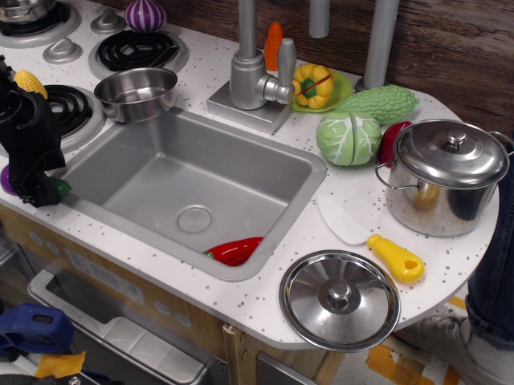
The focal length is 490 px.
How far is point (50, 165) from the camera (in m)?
0.52
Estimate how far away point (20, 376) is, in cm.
26.5
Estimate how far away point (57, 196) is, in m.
0.48
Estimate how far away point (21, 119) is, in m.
0.42
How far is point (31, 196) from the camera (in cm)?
44.1
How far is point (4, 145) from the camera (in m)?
0.43
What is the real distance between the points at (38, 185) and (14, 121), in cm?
6.3
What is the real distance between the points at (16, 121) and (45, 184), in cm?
6.4
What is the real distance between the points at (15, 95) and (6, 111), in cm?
2.0
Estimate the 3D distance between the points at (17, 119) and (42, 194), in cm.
7.8
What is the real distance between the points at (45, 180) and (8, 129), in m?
0.06
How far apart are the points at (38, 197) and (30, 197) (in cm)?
3.4
